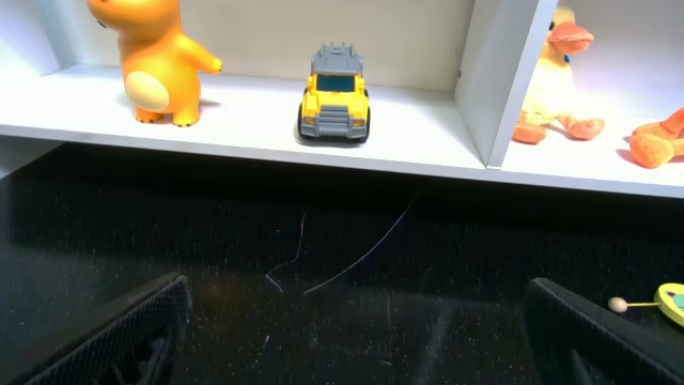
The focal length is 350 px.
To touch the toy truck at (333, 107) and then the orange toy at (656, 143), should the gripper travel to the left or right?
right
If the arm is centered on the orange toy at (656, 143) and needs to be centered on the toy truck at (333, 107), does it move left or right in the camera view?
left
